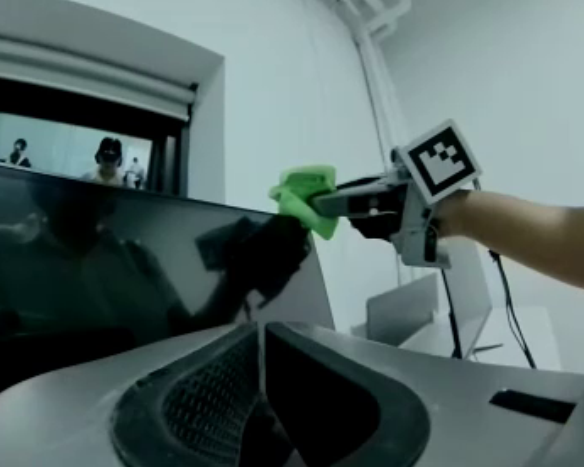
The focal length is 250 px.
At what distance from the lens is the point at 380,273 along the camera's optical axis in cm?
119.2

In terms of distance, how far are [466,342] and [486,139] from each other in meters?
1.33

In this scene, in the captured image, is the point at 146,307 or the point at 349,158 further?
the point at 349,158

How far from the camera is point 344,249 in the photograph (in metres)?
0.99

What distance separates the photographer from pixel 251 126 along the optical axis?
707mm

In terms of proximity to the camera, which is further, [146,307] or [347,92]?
[347,92]

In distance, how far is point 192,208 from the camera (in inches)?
7.51

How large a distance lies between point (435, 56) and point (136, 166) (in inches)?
77.96

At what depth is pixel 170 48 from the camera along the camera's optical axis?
0.57 m

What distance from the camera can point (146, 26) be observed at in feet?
1.56

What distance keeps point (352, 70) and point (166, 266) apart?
1.64 metres

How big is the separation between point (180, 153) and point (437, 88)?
168.6 cm

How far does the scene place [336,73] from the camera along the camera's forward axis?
3.891 ft

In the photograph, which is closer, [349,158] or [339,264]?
[339,264]

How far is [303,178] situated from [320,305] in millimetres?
167

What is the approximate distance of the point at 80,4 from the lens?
0.34 metres

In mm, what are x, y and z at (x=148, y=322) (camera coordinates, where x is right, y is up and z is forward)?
(-85, -57, 139)

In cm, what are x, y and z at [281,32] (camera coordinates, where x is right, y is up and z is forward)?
(-2.1, 86.3, 90.6)

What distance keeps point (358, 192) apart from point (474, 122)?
1.62 metres

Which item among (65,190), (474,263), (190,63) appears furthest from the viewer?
(474,263)

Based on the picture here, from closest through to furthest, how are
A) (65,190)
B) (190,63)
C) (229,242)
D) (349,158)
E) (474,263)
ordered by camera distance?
(65,190) → (229,242) → (190,63) → (474,263) → (349,158)

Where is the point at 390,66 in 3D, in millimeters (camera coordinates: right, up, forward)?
(784, 1233, 1662)

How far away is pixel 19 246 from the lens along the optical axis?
87mm
